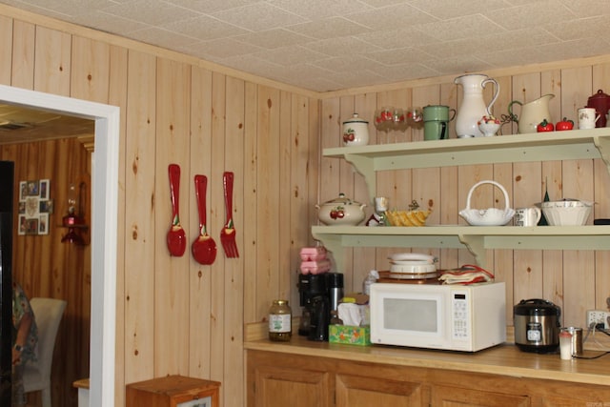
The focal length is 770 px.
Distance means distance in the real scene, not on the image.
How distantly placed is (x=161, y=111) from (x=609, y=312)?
214 cm

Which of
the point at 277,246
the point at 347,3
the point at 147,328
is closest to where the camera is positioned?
the point at 347,3

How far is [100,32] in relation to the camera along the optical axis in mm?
3064

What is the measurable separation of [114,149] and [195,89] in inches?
22.7

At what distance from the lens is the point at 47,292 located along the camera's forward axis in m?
5.91

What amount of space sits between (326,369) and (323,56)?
1408mm

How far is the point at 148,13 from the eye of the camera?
284cm

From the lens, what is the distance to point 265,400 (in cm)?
370

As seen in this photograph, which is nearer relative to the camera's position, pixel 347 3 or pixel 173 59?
pixel 347 3

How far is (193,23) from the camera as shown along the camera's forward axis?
2.96m

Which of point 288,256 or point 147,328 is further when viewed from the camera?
point 288,256

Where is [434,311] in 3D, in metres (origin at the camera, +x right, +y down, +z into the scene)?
(0.57, 0.47, 3.39)

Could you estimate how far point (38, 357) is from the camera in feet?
16.6

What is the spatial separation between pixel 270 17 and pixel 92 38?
2.38 ft

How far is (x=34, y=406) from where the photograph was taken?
570 centimetres

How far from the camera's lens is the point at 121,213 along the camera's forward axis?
3.14 meters

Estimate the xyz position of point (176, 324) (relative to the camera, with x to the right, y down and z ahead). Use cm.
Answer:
(-56, 53, 338)

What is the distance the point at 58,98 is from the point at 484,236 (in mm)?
2008

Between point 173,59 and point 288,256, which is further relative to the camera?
point 288,256

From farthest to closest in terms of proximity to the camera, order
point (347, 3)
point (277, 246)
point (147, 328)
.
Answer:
point (277, 246), point (147, 328), point (347, 3)

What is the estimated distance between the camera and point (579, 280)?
3.47 meters

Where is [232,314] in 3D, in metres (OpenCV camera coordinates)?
(-0.35, 0.53, 3.69)

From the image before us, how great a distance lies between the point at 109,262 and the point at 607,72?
2302mm
